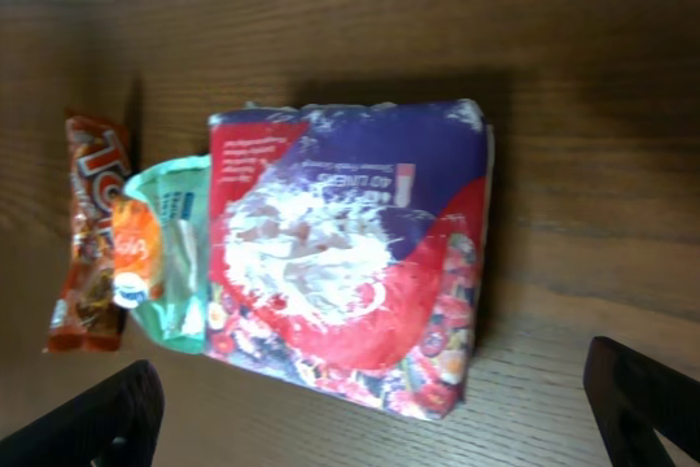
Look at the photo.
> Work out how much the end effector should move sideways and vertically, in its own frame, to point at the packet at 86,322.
Go 7.7 inches to the left and 4.3 inches down.
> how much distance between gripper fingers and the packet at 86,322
Around 11.0 inches to the packet at 86,322.
